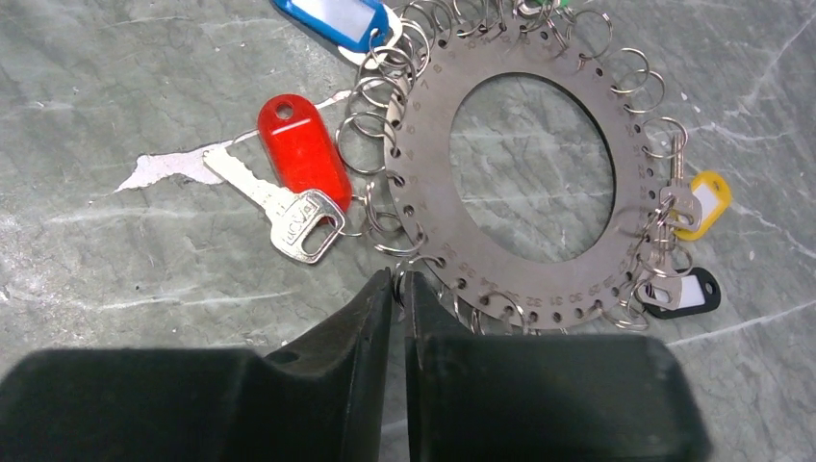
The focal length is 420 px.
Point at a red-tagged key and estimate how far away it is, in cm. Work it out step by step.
Pixel: (304, 156)
Edges: (276, 169), (333, 143)
Apparent size = √((333 − 276)² + (169 − 143)²) = 63 px
Actual size ≈ 2.2 cm
Distance = focal length × actual size ÷ apparent size = 420 × 2.2 ÷ 63 = 14.7 cm
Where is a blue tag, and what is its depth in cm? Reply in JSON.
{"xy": [344, 19], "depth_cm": 16.0}
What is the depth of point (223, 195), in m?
0.14
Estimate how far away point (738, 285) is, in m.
0.22
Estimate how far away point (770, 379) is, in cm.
21.2
